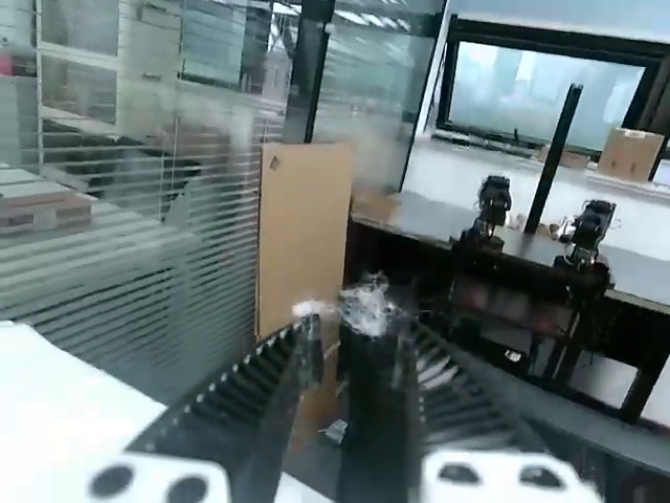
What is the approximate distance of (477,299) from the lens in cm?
130.8

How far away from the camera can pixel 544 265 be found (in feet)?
3.58

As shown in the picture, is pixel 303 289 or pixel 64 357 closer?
pixel 64 357

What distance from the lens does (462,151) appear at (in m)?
1.88

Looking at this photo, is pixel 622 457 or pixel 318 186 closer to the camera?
pixel 622 457

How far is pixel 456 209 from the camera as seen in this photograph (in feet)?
6.22

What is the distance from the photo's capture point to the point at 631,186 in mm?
1645

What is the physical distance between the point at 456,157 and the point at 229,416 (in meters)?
1.92

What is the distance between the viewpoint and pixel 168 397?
3.490 feet

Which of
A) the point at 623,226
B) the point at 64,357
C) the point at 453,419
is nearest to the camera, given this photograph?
the point at 453,419

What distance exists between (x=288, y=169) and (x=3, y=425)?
2.618ft

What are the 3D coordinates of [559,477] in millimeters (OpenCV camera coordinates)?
(34, 36, 75)

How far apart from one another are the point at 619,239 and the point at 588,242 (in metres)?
0.83

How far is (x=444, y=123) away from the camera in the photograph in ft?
6.63

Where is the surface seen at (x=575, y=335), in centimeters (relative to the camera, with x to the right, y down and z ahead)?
(59.1, 21.6, 122.1)

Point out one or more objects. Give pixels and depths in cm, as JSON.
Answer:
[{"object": "cardboard sheet", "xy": [305, 232], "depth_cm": 128.9}]

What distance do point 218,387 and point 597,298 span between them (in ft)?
3.85

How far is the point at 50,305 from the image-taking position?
765 mm
